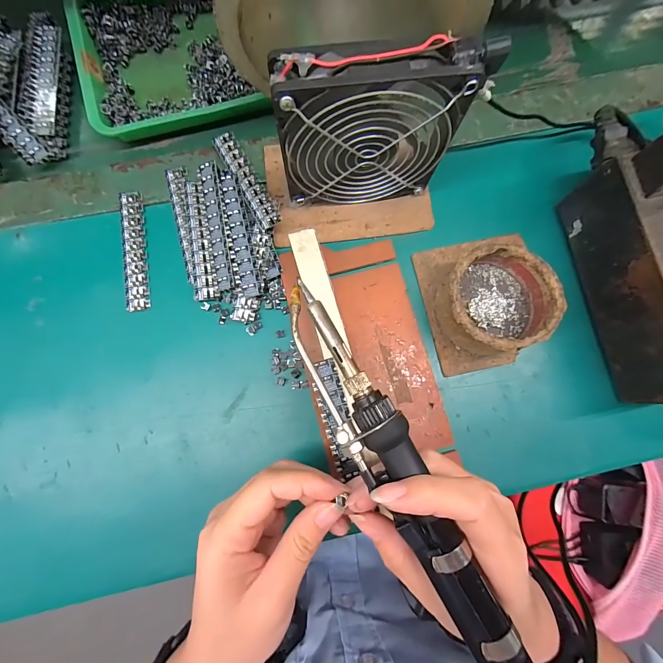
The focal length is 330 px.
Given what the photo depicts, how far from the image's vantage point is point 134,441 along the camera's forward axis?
0.259m

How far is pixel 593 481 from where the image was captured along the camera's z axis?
1.614 ft

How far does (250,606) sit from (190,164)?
1.080ft

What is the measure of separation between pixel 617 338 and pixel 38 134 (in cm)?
52.6

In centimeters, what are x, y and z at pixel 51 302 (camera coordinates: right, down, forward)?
(-24.0, -2.5, 28.0)

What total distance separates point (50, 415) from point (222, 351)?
0.144m

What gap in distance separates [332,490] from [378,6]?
0.357 m

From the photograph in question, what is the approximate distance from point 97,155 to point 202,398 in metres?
0.258

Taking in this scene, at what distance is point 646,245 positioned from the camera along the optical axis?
0.223m

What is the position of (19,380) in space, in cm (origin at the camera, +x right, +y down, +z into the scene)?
(-25.2, 4.0, 26.5)

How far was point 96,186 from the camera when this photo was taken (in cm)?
29.6

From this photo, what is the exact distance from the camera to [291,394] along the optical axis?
0.876ft

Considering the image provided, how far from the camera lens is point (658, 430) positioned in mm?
276

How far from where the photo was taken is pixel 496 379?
0.896ft

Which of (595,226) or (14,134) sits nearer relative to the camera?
(595,226)

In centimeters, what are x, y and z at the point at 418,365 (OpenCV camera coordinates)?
(7.1, 2.7, 26.8)

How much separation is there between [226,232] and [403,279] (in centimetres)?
15.5

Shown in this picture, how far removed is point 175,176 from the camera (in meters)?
0.295

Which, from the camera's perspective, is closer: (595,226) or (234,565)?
(234,565)

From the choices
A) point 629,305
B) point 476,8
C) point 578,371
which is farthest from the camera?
point 578,371

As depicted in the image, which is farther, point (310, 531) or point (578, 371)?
point (578, 371)

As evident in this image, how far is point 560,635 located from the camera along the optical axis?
0.624 ft

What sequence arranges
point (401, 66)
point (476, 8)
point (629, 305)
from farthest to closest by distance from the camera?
point (629, 305) > point (476, 8) > point (401, 66)
